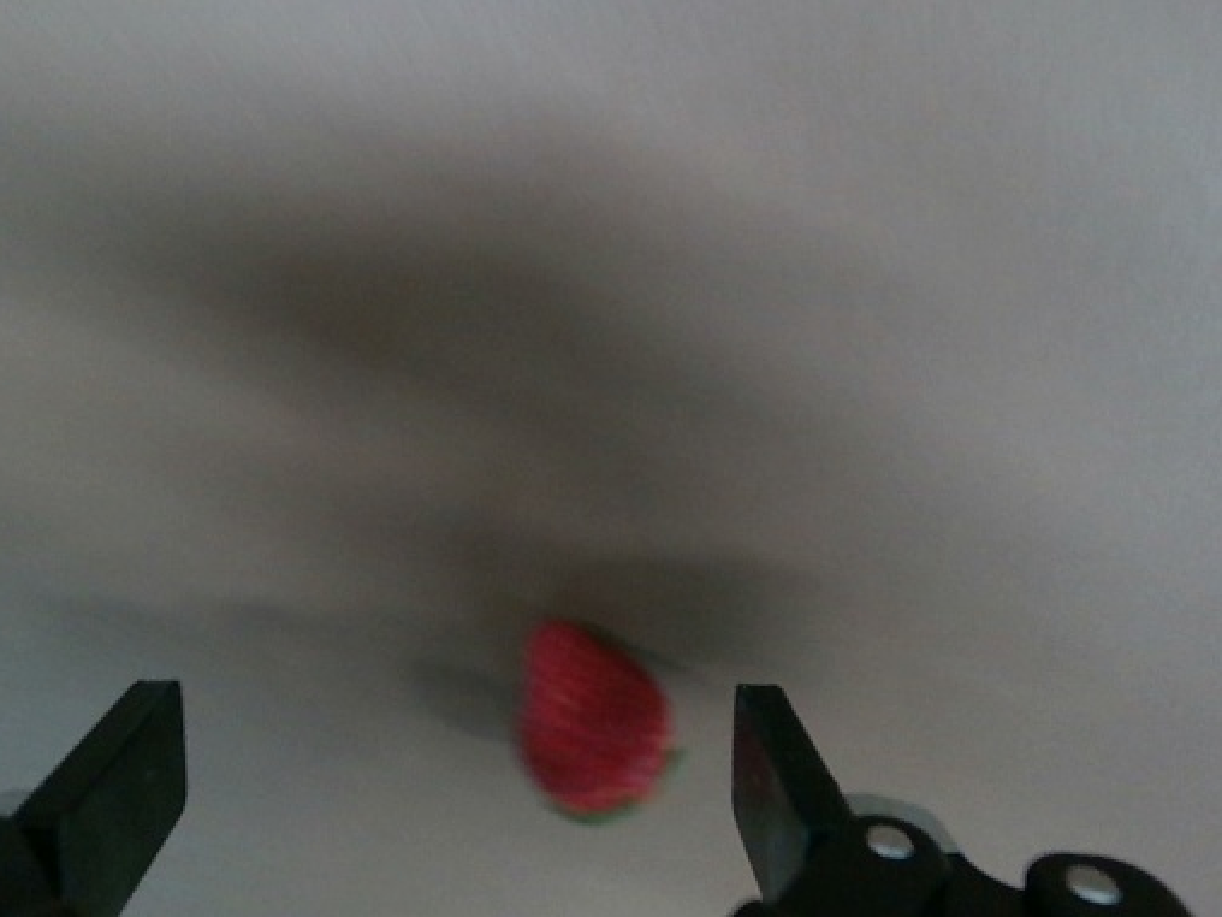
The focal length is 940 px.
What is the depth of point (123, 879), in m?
0.13
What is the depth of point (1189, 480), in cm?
19.5
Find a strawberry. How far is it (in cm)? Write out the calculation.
Position in the image: (590, 723)
Edges: (594, 631), (594, 814)
Span in pixels = 814 - 631 = 183 px
Real span ≈ 3.5 cm
Distance = focal length × real span / span in pixels = 940 × 3.5 / 183 = 18.0 cm
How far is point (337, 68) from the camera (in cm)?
15.2
